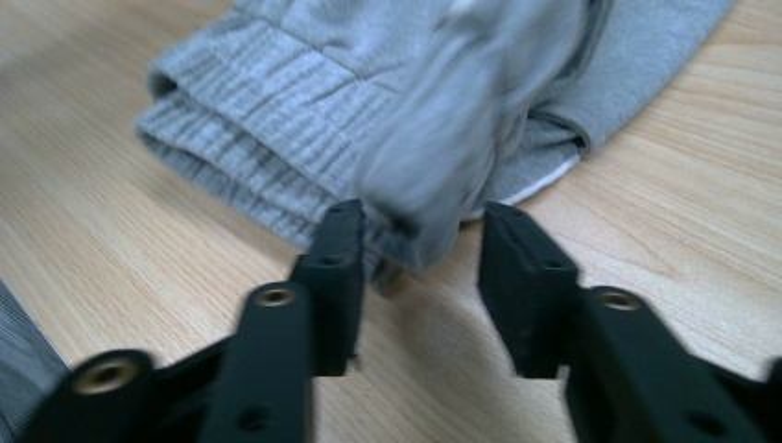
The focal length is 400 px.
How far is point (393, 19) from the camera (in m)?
0.155
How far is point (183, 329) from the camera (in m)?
0.128
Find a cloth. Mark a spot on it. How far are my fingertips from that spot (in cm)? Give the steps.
Where the fingertips would meet: pixel (422, 244), depth ~ 11.2 cm
Cloth: pixel (283, 85), depth ~ 13.7 cm
Ahead = object depth - fingertip depth = 13.7 - 11.2 = 2.5 cm
Right of the fingertips ~ -4.5 cm
Down from the fingertips ~ -5.3 cm
Distance = sqrt(ahead**2 + right**2 + down**2) = sqrt(2.5**2 + (-4.5)**2 + (-5.3)**2) = 7.4 cm
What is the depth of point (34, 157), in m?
0.179
